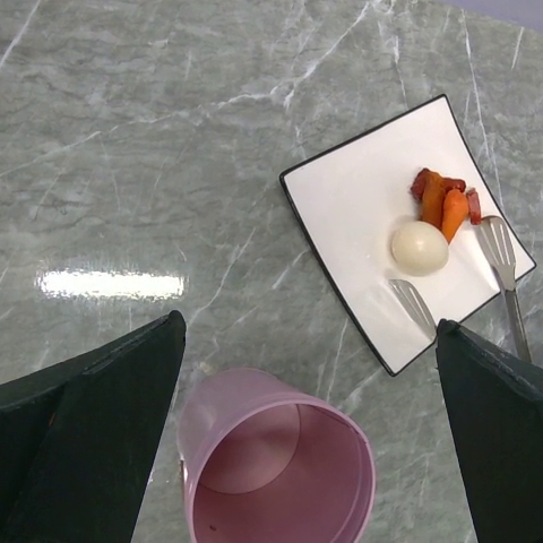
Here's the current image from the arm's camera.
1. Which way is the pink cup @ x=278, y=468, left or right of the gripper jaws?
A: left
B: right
A
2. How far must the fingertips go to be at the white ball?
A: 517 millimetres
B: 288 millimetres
B
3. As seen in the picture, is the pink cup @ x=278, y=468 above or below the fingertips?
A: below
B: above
A
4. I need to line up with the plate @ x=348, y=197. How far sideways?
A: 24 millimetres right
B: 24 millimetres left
A
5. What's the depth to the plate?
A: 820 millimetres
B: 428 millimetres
B
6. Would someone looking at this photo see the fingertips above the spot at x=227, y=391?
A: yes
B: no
A
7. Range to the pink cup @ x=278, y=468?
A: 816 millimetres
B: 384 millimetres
B
